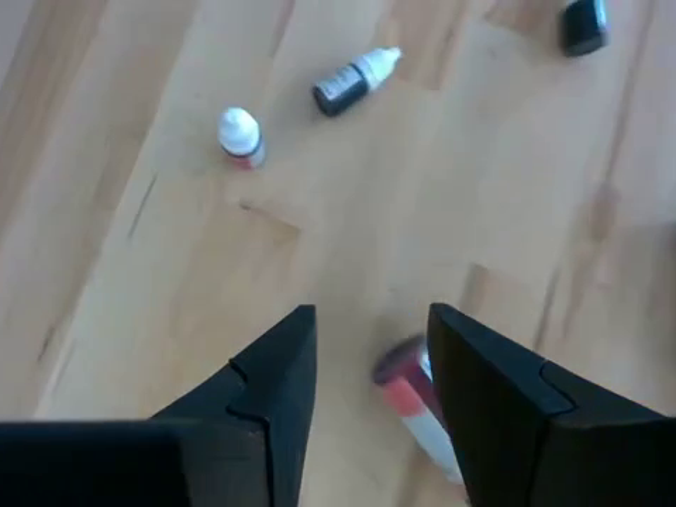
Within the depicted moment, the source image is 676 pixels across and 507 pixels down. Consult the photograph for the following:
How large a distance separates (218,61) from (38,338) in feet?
0.528

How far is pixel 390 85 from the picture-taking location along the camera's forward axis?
9.33 inches

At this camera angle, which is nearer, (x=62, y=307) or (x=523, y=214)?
(x=62, y=307)

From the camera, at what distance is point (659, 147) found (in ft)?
0.805

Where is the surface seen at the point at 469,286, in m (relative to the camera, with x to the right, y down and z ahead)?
(0.067, 0.017, 0.232)

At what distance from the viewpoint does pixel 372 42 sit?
0.238 metres

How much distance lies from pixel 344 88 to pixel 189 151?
0.270 feet

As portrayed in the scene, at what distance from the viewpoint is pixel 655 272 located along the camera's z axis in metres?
0.240

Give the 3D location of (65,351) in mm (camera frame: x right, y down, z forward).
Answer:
(-129, 46, 215)

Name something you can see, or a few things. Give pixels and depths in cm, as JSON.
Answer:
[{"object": "red-capped bottle", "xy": [414, 402], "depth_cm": 19.3}]

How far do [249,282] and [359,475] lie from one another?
108mm

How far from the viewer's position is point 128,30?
22.8 centimetres

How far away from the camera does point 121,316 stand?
0.218m

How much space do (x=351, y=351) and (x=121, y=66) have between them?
0.182 metres

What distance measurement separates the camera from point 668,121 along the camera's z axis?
24.7 cm

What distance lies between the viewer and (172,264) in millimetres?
222

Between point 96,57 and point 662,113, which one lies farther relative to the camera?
point 662,113
